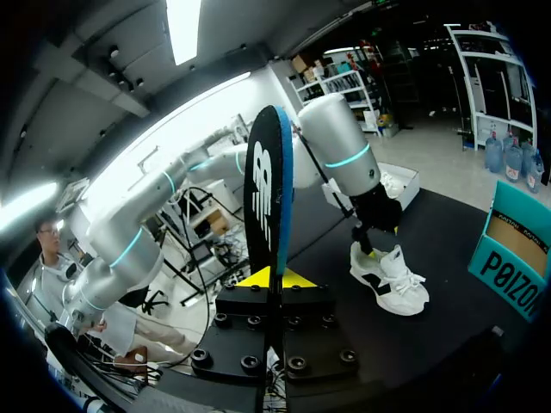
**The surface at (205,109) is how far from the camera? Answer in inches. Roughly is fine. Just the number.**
156

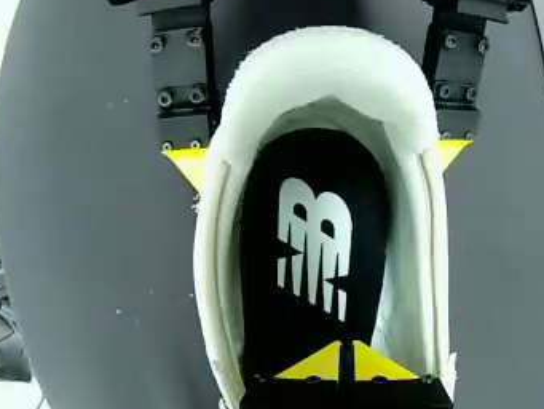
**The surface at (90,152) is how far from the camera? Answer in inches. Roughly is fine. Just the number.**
7

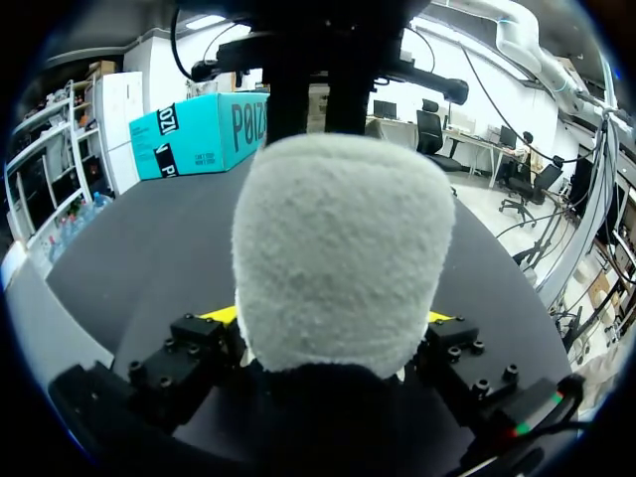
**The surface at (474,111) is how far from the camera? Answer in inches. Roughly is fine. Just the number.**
96

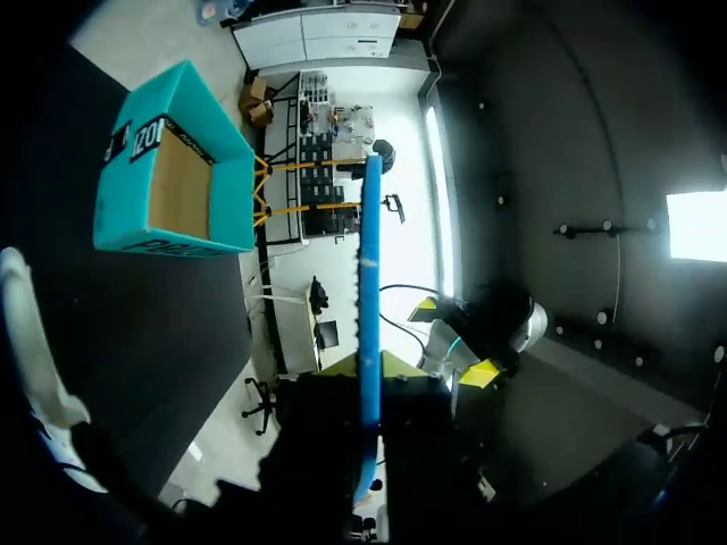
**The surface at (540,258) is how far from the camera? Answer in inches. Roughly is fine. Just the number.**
93

